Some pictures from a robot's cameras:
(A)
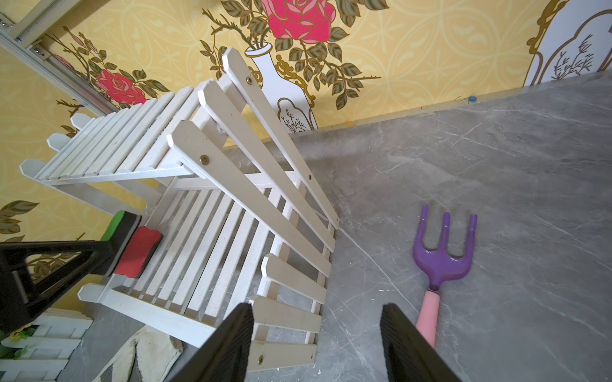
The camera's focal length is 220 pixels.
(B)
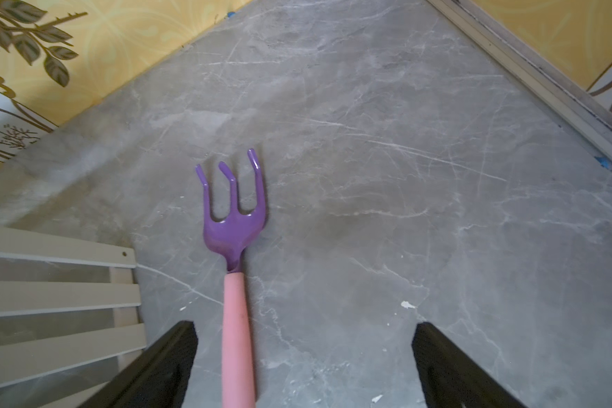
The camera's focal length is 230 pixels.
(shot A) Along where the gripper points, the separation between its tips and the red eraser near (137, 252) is 18.9 cm.
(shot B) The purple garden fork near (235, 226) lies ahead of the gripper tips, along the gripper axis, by 13.9 cm.
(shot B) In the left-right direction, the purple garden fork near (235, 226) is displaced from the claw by 6.6 cm left.
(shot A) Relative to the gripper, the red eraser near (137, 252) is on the left.
